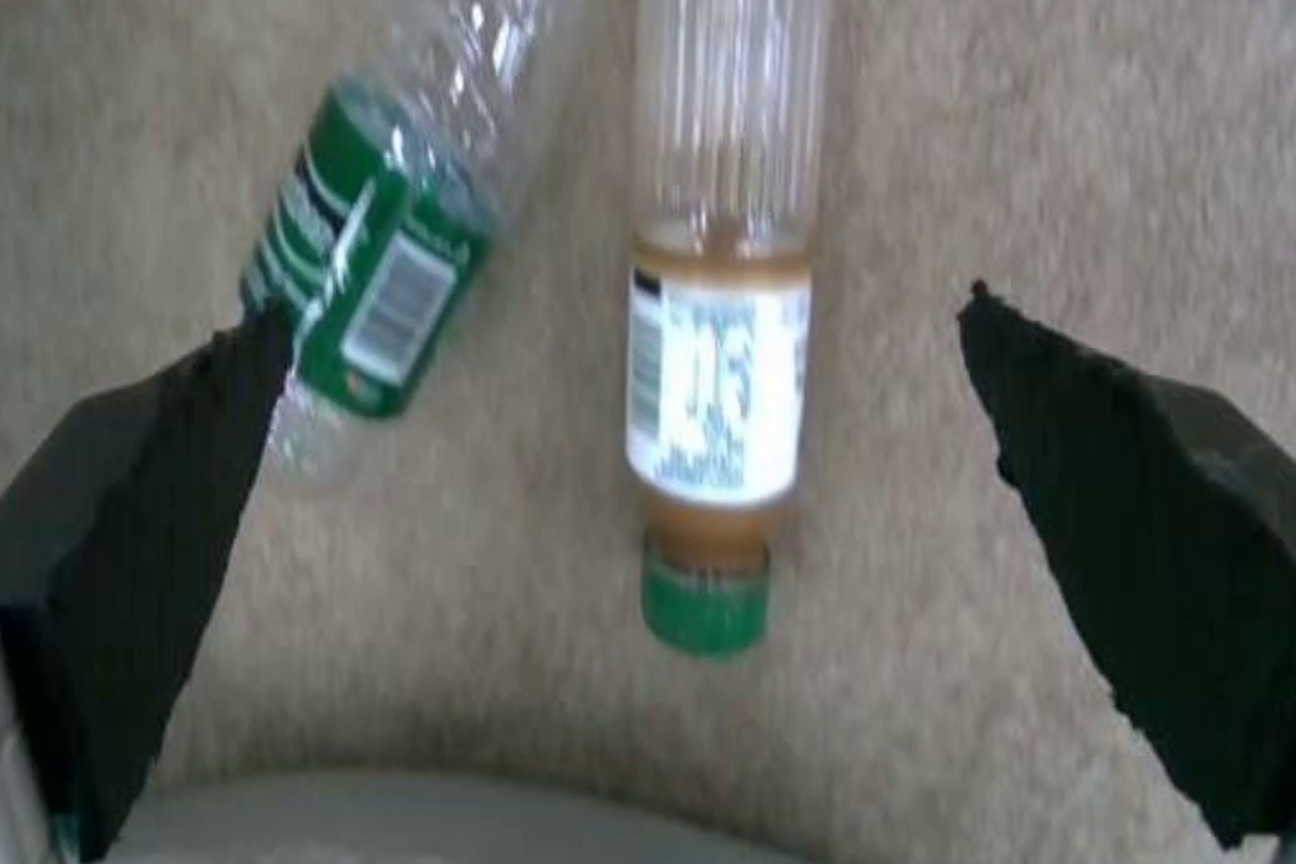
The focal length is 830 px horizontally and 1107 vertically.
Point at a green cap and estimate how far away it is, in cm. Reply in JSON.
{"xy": [707, 611], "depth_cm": 24.1}
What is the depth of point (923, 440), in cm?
27.4
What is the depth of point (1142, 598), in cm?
9.2
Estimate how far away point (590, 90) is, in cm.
26.8
